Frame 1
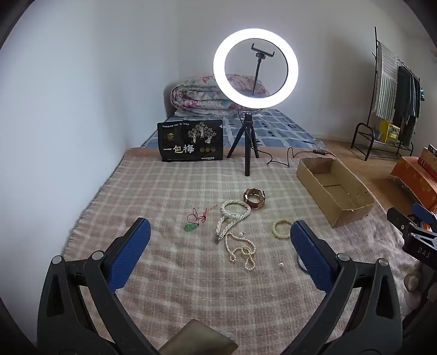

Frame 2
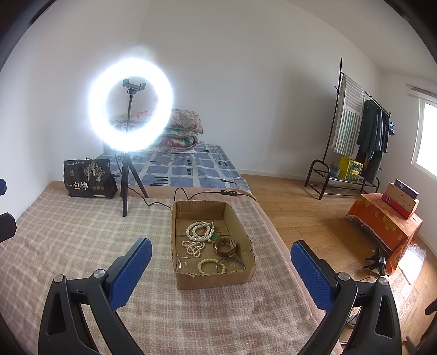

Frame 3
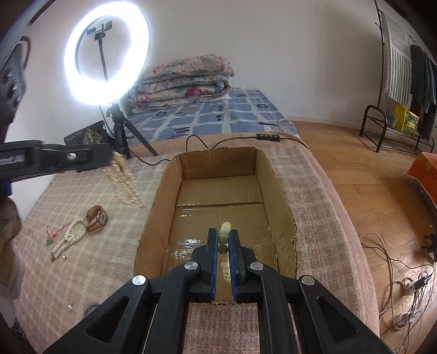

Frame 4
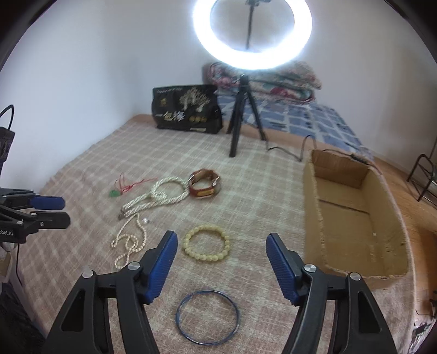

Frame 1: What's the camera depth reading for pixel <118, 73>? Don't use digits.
Fifty centimetres
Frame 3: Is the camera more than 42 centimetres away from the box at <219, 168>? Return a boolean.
False
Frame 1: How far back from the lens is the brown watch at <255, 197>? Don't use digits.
Forty-five centimetres
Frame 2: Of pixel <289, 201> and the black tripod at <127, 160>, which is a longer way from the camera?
Pixel <289, 201>
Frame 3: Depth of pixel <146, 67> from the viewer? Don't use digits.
One hundred sixteen centimetres
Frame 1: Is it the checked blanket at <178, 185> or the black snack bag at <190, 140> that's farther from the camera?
The black snack bag
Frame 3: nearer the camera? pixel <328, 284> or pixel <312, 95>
Pixel <328, 284>
